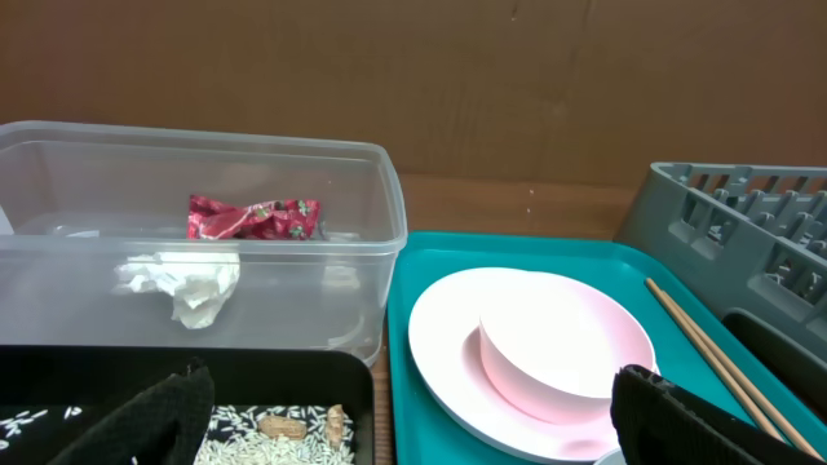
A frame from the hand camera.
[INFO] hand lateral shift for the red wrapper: 4.8in to the left
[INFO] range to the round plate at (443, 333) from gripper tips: 9.2in
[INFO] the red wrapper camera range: 14.7in
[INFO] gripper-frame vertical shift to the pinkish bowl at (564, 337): 6.1in down
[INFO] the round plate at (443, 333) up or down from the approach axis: down
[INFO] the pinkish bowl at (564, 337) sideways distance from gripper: 4.8in to the right
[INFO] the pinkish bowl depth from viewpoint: 13.4in
